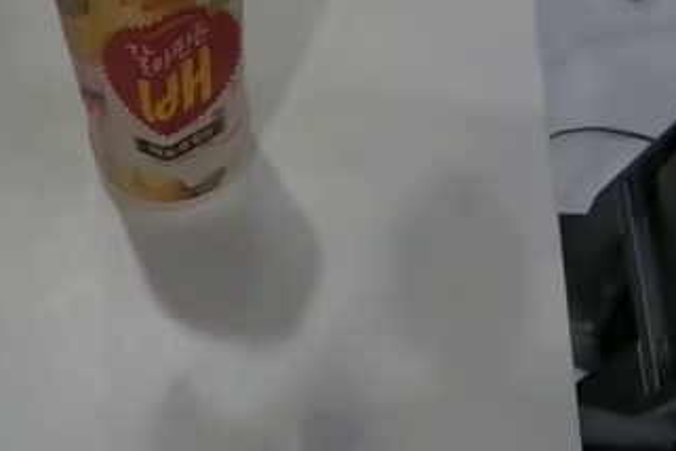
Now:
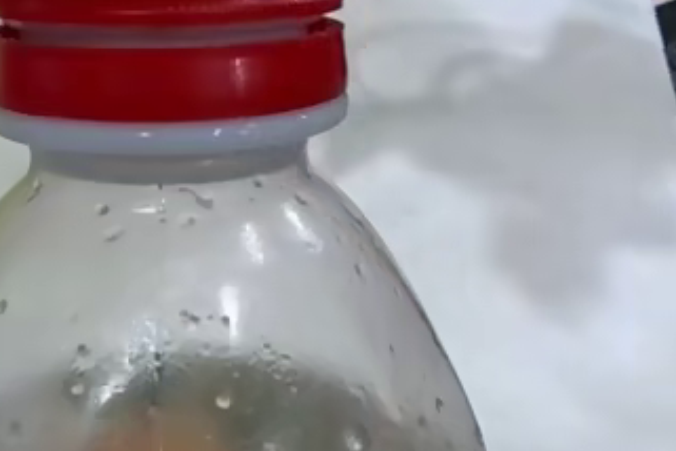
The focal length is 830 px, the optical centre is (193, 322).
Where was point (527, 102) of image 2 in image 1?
out of view
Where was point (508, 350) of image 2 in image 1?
out of view
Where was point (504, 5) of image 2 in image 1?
out of view
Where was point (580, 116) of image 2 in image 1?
out of view
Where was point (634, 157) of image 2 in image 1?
out of view
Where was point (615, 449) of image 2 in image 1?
out of view
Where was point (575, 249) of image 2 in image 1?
out of view
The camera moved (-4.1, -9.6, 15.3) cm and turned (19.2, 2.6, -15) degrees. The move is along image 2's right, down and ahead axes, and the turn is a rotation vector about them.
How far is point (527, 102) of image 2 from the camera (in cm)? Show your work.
Match in image 1: out of view, so can't triangulate
Estimated depth ~ 48.7 cm
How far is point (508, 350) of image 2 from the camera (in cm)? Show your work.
Match in image 1: out of view, so can't triangulate
Estimated depth ~ 35.1 cm
